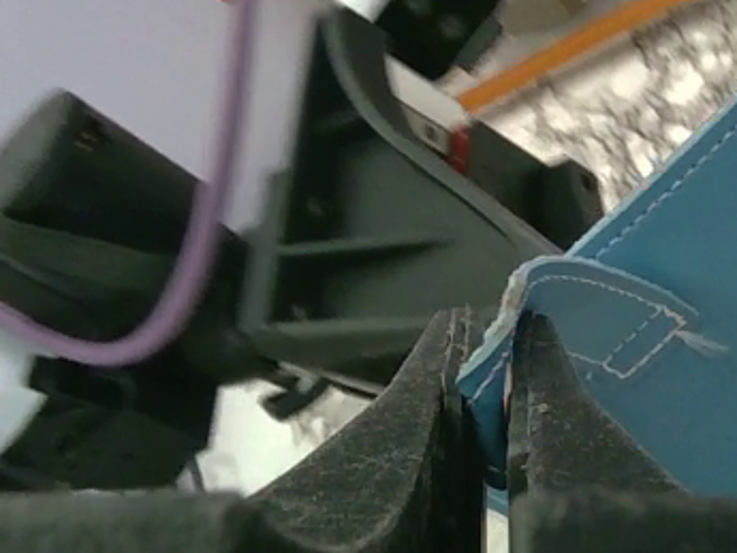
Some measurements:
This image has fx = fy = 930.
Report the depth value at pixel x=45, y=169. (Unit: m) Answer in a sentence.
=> Pixel x=45, y=169 sits 0.289 m from the camera.
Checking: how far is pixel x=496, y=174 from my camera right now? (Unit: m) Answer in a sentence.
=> The z-distance from the camera to pixel x=496, y=174 is 0.311 m.
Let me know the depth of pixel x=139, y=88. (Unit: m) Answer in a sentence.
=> Pixel x=139, y=88 is at a depth of 0.718 m.
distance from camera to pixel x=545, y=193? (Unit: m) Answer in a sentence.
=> In camera coordinates, pixel x=545, y=193 has a depth of 0.326 m.
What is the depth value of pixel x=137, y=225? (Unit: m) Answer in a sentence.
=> From where the picture was taken, pixel x=137, y=225 is about 0.304 m away.
